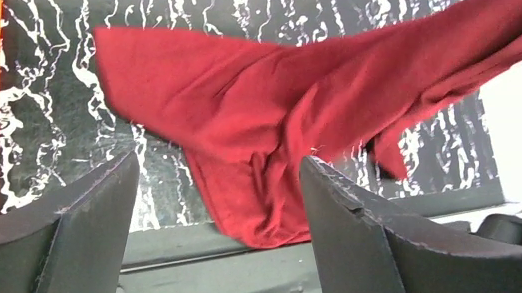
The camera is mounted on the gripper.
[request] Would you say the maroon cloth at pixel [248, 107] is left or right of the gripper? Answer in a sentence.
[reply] Horizontally, the maroon cloth at pixel [248, 107] is offset from the gripper to the right.
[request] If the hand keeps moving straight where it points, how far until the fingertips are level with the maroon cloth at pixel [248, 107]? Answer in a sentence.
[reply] Along where the gripper points, the separation between its tips and the maroon cloth at pixel [248, 107] is 250mm.
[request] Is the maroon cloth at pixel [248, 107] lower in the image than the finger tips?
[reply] No.
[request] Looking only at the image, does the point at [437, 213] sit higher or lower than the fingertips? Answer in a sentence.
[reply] The point at [437, 213] is lower in the image.
